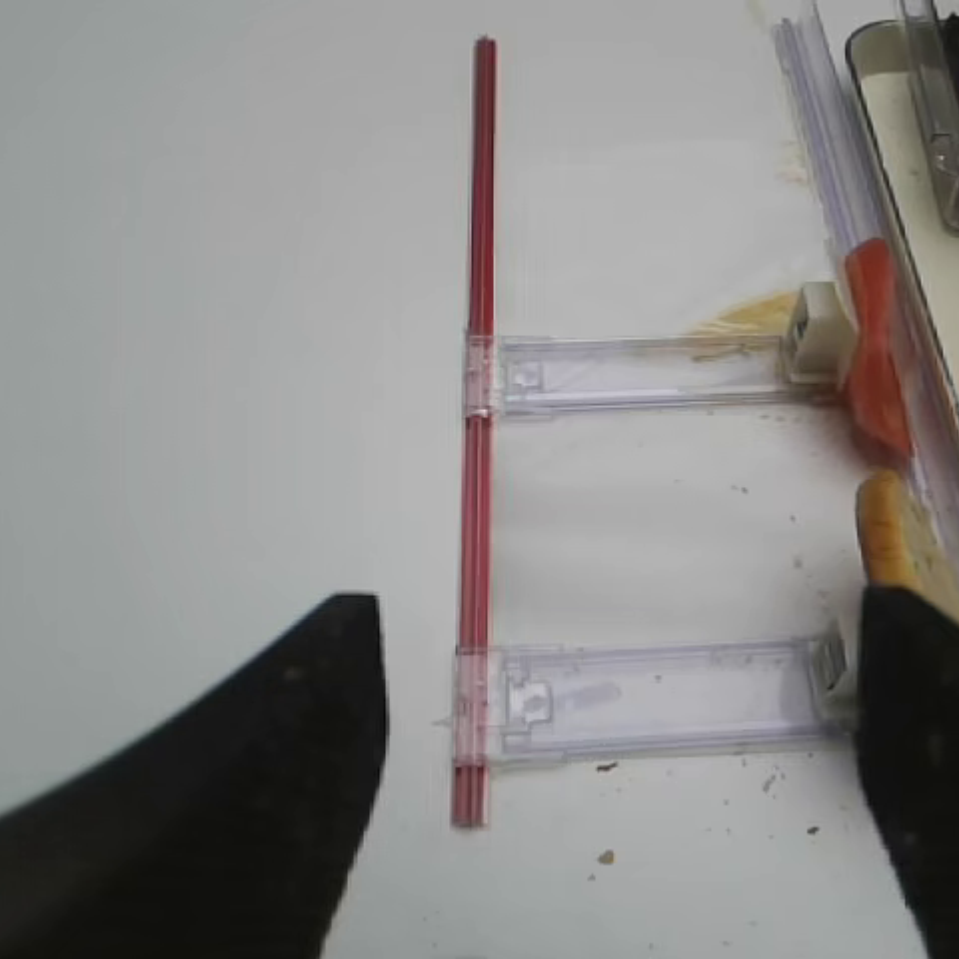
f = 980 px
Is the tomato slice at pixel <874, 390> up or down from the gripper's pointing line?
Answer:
down
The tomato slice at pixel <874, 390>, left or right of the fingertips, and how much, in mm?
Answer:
right by 96 millimetres
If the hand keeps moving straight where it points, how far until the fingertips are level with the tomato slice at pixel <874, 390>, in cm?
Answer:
around 23.6 centimetres
